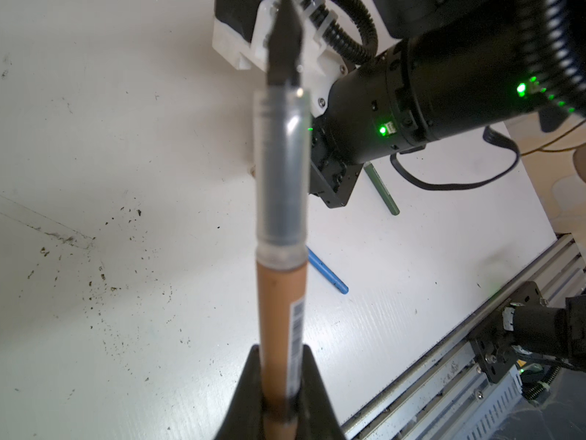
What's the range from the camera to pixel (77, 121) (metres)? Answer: 0.232 metres.
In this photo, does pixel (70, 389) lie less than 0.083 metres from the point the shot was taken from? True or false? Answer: false
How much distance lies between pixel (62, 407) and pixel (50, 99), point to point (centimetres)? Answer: Close to 25.8 centimetres.
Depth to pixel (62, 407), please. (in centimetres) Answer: Estimated at 18.7 centimetres.
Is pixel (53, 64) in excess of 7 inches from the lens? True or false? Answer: true
